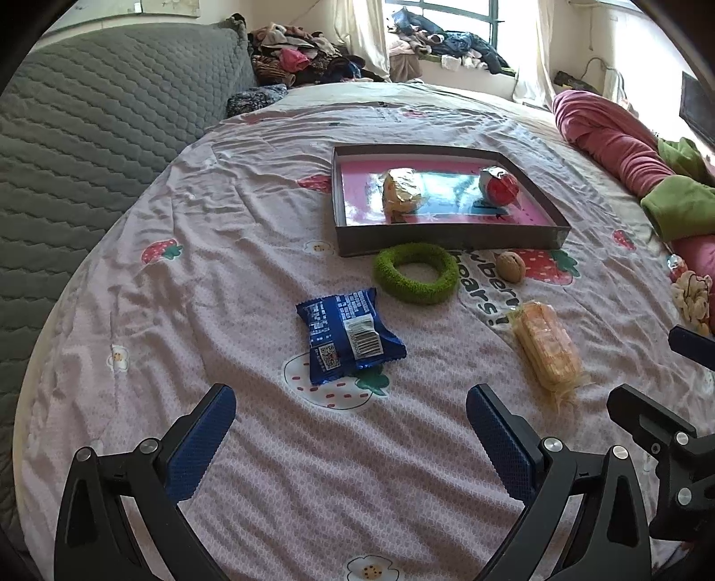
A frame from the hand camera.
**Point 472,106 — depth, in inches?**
32.3 inches

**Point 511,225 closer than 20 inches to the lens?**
yes

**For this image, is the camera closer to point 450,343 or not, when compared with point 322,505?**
no

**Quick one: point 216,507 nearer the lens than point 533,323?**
yes

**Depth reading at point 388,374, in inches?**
7.8 inches

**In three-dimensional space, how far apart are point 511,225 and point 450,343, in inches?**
6.4 inches

